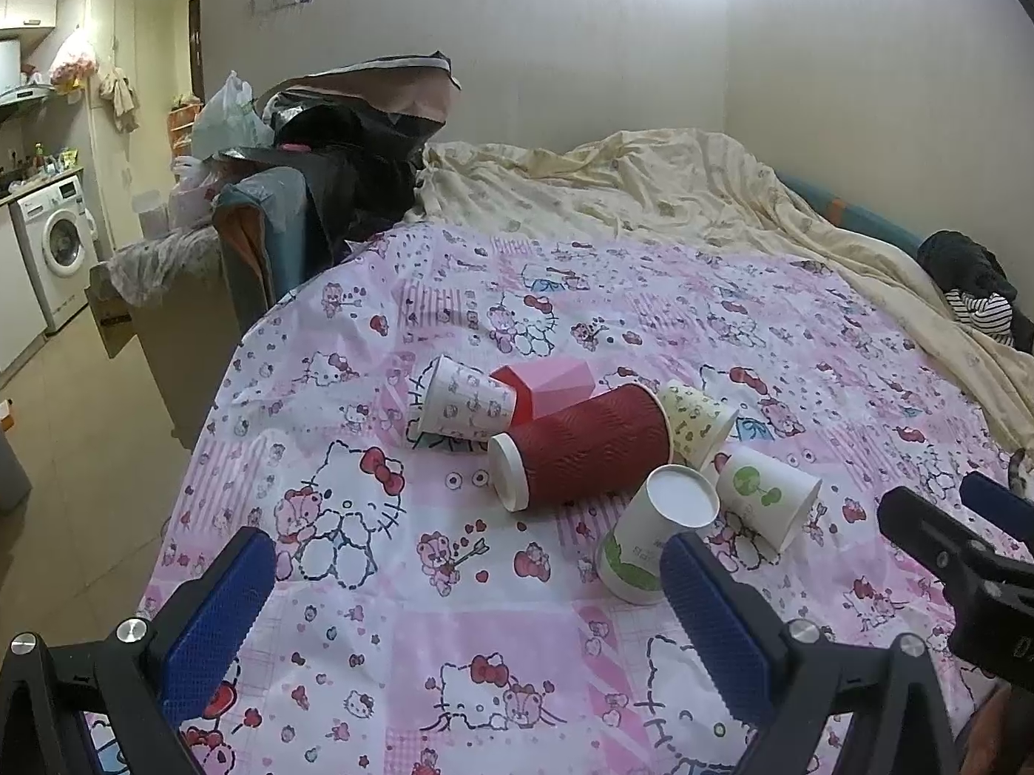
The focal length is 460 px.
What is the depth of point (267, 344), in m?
0.467
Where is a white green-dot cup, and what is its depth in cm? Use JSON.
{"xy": [764, 495], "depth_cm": 29.8}
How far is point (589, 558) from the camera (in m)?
0.310
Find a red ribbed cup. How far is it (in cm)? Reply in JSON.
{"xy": [583, 447], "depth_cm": 31.6}
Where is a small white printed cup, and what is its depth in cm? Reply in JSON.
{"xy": [464, 406], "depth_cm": 36.8}
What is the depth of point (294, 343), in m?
0.479
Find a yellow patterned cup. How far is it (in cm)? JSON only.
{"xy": [697, 417], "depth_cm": 35.9}
